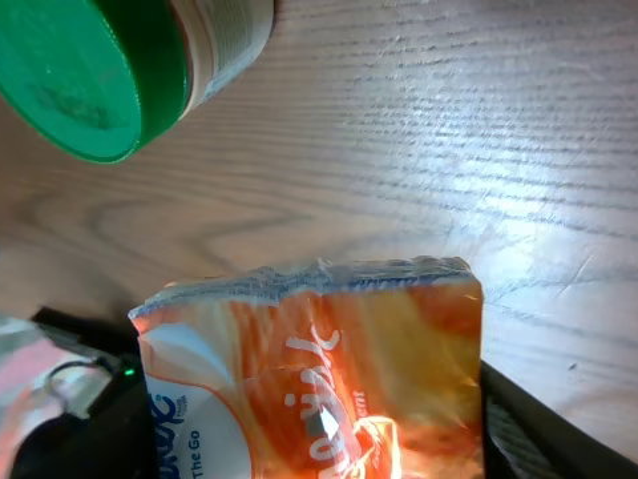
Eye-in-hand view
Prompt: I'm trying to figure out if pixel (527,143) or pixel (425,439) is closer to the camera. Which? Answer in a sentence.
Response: For pixel (527,143) versus pixel (425,439), closer to the camera is pixel (425,439).

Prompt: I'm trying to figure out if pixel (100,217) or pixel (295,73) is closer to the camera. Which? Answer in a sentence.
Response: For pixel (100,217) versus pixel (295,73), closer to the camera is pixel (295,73).

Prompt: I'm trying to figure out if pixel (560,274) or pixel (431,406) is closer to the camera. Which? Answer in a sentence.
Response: For pixel (560,274) versus pixel (431,406), closer to the camera is pixel (431,406).

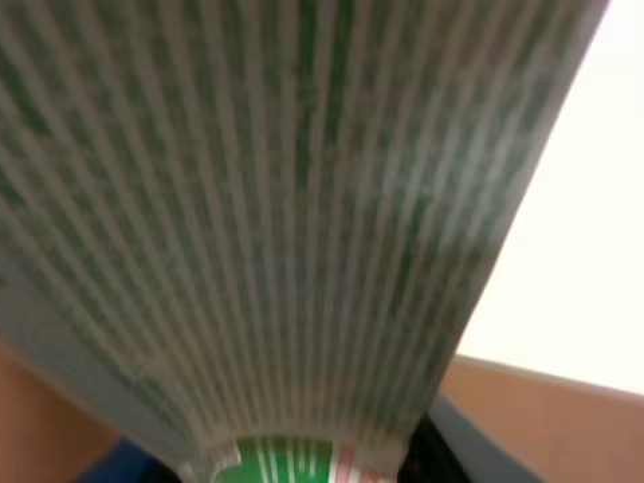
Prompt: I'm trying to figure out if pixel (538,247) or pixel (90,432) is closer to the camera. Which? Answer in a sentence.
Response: For pixel (538,247) versus pixel (90,432), closer to the camera is pixel (90,432).

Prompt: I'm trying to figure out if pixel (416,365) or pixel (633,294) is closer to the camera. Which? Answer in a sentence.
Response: For pixel (416,365) versus pixel (633,294), closer to the camera is pixel (416,365).

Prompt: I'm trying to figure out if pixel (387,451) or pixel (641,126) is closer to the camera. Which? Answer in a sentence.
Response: For pixel (387,451) versus pixel (641,126), closer to the camera is pixel (387,451).

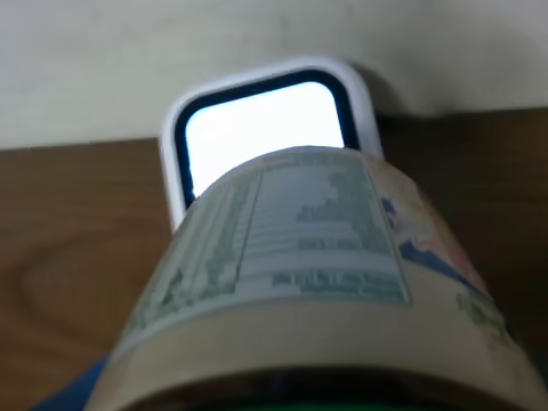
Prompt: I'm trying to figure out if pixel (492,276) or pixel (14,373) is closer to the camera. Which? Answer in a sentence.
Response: For pixel (492,276) versus pixel (14,373), closer to the camera is pixel (492,276).

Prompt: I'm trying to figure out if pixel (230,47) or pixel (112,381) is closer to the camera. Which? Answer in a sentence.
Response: For pixel (230,47) versus pixel (112,381), closer to the camera is pixel (112,381).

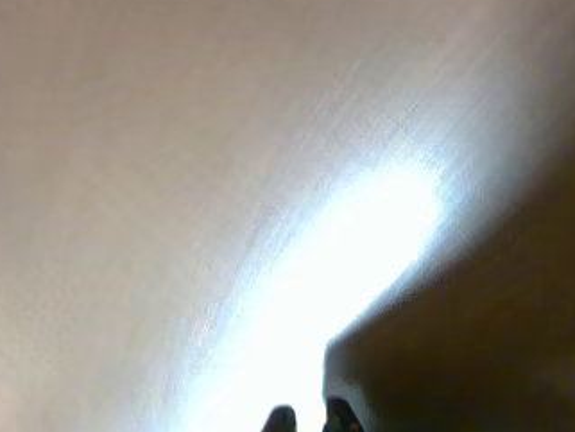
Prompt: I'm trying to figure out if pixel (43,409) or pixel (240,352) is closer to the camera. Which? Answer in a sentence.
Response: For pixel (43,409) versus pixel (240,352), closer to the camera is pixel (240,352).

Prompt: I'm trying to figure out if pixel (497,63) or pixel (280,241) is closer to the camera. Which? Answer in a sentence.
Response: For pixel (497,63) versus pixel (280,241), closer to the camera is pixel (497,63).

